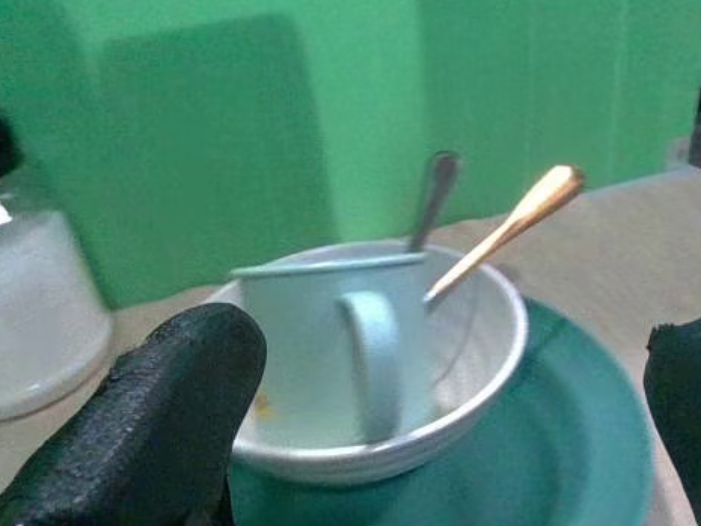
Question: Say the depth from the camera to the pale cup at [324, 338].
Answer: About 21.3 cm

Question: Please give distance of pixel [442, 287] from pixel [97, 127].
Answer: About 24.0 cm

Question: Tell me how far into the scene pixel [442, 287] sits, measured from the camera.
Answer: About 29.5 cm

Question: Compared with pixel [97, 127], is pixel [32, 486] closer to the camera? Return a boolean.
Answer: True

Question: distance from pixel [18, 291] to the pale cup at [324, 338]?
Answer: About 22.0 cm

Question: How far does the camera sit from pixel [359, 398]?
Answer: About 20.7 cm

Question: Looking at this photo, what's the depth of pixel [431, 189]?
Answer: About 33.4 cm

